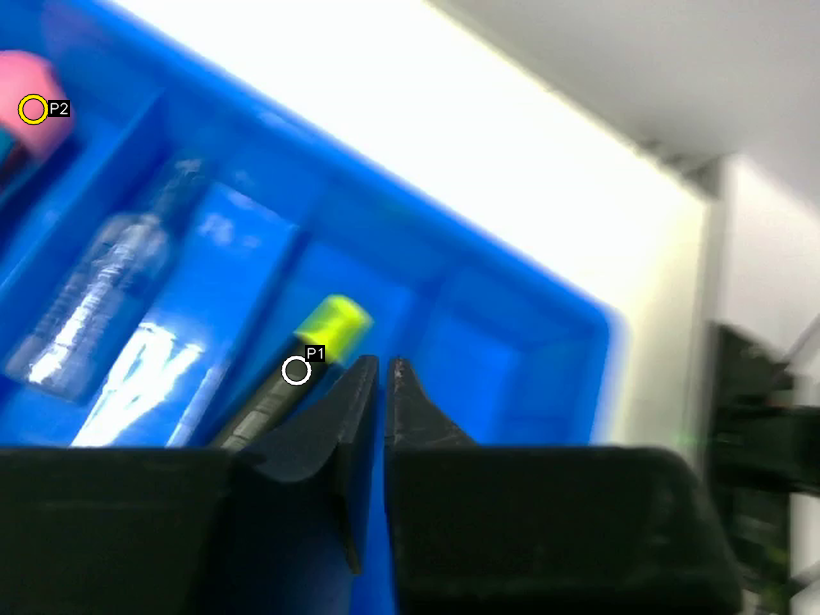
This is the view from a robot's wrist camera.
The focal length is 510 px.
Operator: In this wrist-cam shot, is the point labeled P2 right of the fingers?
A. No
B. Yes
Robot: A
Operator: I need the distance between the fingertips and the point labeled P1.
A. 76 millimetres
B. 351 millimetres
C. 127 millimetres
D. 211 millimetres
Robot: C
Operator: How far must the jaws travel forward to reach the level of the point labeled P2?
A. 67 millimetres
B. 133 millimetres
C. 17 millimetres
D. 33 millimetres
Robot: B
